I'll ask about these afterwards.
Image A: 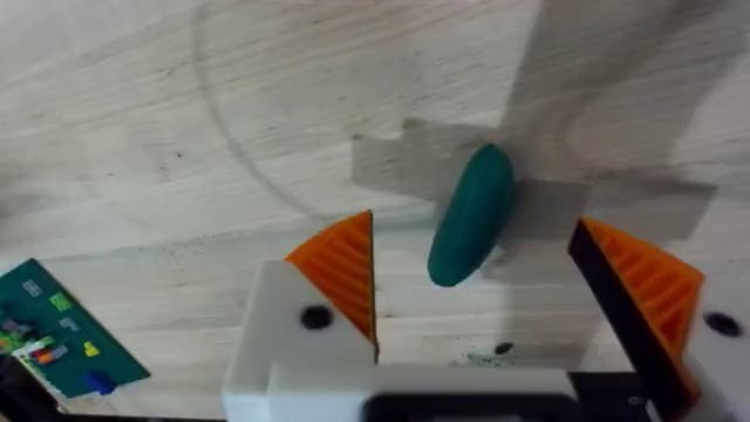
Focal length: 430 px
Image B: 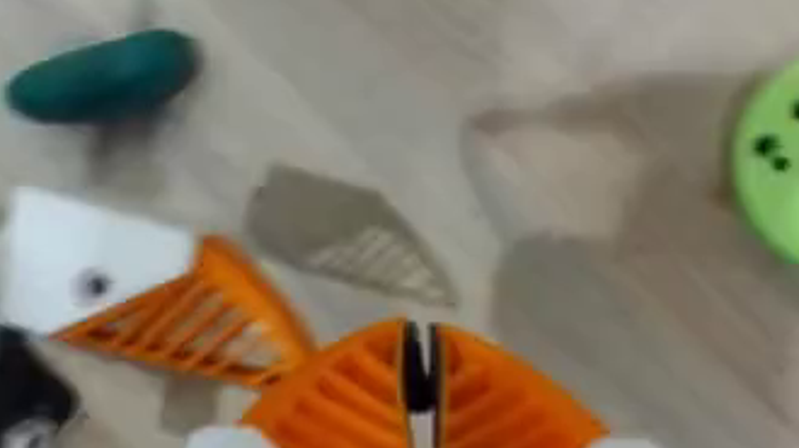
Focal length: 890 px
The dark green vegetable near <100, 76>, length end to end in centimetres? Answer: 8.6 cm
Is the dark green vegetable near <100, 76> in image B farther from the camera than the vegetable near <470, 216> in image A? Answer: Yes
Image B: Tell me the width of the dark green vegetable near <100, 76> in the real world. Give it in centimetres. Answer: 3.3 cm
